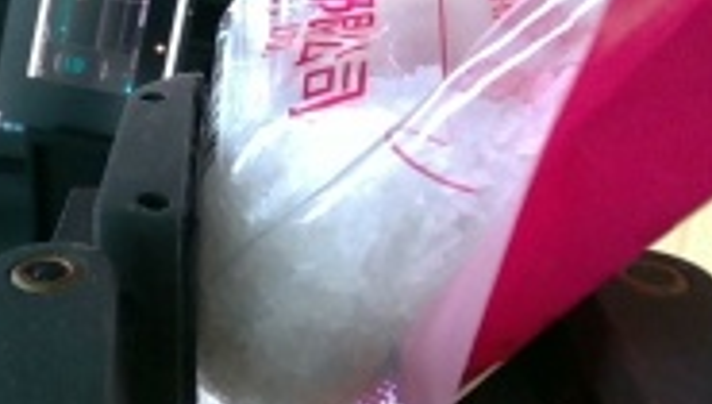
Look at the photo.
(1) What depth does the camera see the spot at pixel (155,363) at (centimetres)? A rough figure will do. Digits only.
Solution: 8
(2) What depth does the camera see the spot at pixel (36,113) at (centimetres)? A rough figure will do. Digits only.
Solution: 171
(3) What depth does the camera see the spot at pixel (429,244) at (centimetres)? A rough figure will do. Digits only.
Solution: 8
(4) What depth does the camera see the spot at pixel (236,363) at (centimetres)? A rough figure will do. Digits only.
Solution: 8
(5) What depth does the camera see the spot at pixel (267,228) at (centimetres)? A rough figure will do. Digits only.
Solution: 8
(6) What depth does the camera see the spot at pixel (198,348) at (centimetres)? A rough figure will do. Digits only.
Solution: 9
